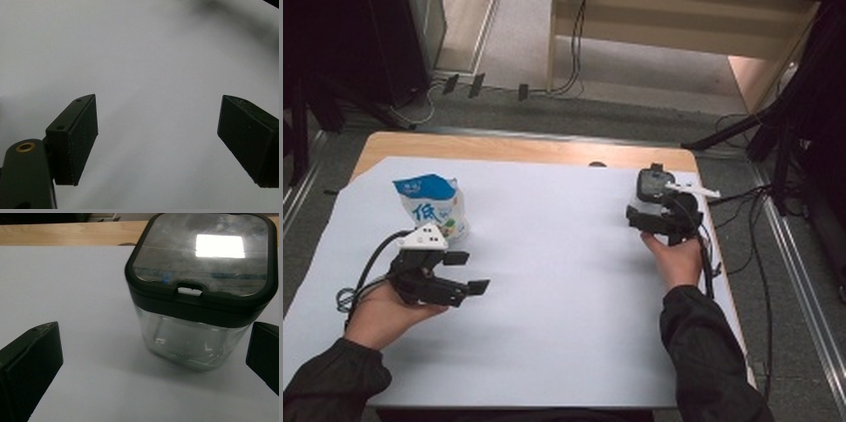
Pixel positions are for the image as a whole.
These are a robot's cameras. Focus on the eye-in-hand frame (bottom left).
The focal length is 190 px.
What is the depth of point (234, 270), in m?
0.091
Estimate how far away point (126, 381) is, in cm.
15.6
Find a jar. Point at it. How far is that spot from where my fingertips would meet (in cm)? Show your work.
Where the fingertips would meet: pixel (153, 328), depth ≈ 11.2 cm
Jar: pixel (201, 287), depth ≈ 8.8 cm
Ahead = object depth - fingertip depth = 8.8 - 11.2 = -2.4 cm
Right of the fingertips ≈ 2.0 cm
Down from the fingertips ≈ -2.0 cm
Distance = √(ahead² + right² + down²) = √((-2.4)² + 2.0² + (-2.0)²) = 3.7 cm
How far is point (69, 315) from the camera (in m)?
0.204
